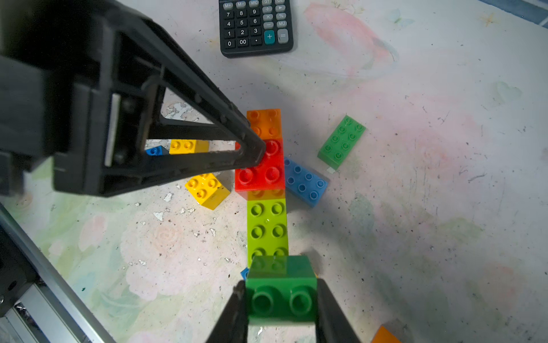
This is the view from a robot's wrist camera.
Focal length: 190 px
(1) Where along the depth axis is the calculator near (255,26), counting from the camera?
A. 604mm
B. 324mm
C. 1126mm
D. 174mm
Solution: B. 324mm
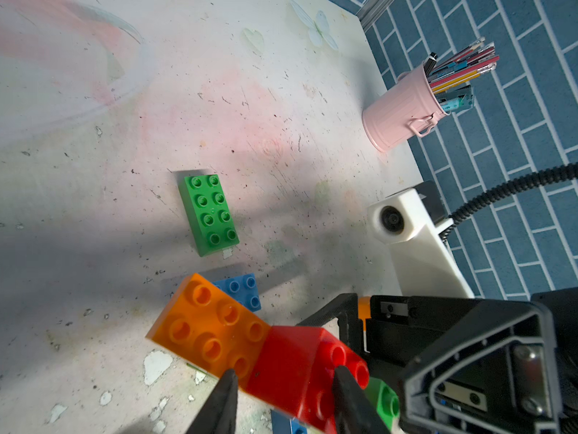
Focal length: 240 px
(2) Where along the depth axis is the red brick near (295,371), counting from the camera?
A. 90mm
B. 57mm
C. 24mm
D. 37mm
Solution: A. 90mm
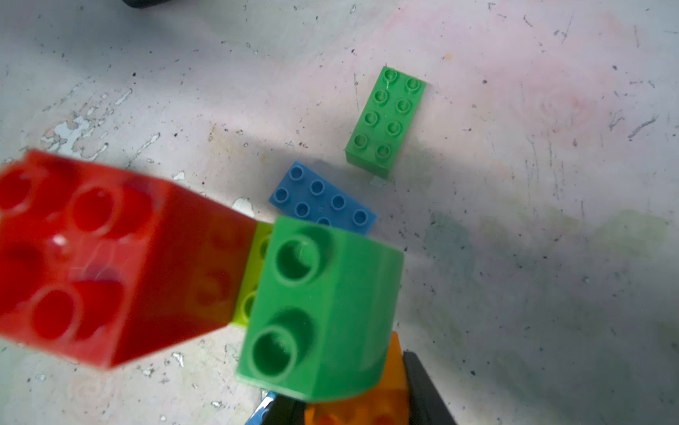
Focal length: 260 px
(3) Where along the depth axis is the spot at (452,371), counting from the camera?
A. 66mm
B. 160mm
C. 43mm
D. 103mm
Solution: B. 160mm
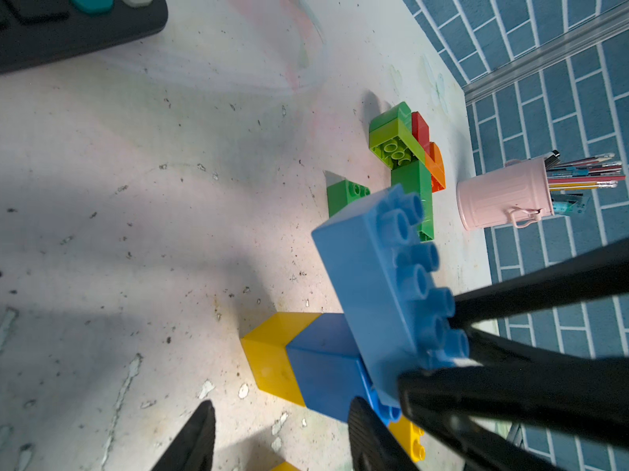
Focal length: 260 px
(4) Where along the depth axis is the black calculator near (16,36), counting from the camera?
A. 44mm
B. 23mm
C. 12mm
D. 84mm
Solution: D. 84mm
